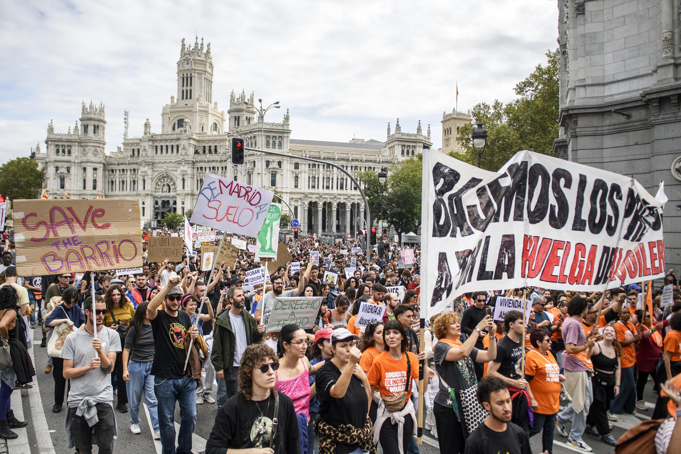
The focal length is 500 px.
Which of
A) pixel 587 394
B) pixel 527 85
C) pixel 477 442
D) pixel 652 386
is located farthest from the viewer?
pixel 527 85

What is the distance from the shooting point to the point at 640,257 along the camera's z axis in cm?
637

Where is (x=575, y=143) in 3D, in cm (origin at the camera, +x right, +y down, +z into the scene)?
(872, -311, 1858)

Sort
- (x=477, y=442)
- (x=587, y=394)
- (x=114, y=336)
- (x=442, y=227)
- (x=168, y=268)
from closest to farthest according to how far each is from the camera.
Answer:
(x=477, y=442), (x=442, y=227), (x=114, y=336), (x=587, y=394), (x=168, y=268)

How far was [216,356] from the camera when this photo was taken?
6238 millimetres

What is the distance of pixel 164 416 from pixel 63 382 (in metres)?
2.95

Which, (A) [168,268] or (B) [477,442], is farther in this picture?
(A) [168,268]

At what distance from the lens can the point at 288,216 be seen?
78.4 meters

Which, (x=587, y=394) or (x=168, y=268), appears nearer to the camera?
(x=587, y=394)

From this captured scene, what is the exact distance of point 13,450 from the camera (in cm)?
599

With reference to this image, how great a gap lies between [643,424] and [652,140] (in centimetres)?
1690

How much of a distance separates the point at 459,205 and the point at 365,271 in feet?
38.1

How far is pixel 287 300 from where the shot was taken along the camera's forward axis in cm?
583

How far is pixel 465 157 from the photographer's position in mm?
41375

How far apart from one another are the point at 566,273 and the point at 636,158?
48.0 ft

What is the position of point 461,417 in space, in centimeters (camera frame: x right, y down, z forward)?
(115, 180, 475)

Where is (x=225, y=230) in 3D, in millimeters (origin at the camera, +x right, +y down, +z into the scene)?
(-1577, 49, 6871)

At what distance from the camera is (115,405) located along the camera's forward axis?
7.81 meters

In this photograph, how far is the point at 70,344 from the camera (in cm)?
505

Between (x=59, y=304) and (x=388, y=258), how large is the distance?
906 inches

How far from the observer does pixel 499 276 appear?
484 cm

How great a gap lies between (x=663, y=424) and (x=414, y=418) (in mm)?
2563
